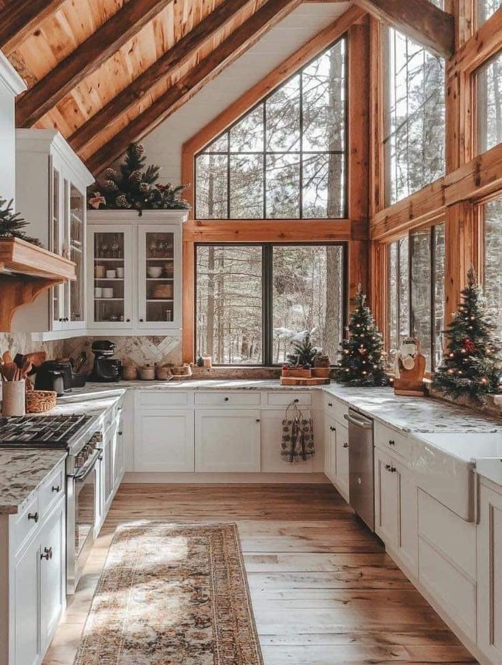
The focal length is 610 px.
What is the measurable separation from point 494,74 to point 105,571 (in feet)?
12.6

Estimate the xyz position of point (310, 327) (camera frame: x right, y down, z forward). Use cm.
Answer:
(59, -5, 607)

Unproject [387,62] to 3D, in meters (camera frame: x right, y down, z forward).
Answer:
(1.28, -2.52, 5.70)

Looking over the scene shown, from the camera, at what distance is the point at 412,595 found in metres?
3.22

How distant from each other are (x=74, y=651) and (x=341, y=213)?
465cm

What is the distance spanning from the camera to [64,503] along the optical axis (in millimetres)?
2707

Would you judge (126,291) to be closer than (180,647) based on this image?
No

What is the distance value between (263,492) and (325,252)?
2449 millimetres

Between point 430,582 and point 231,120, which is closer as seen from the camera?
point 430,582

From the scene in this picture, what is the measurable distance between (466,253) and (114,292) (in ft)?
10.0

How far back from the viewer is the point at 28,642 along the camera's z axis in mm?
2086

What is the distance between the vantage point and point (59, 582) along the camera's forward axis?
8.60 ft

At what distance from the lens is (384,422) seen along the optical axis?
3496 millimetres

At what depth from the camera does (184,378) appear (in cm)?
583

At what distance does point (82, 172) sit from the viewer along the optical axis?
4848 millimetres

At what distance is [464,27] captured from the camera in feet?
13.9

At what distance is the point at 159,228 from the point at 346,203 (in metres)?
1.92

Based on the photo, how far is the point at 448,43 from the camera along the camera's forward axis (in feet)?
14.2

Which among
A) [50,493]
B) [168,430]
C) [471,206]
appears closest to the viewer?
[50,493]

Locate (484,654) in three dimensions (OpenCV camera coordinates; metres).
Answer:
(0.85, 1.18, 2.23)

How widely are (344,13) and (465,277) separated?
3337 mm

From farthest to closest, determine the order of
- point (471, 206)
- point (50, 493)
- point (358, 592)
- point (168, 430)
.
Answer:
1. point (168, 430)
2. point (471, 206)
3. point (358, 592)
4. point (50, 493)

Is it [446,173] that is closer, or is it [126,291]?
[446,173]
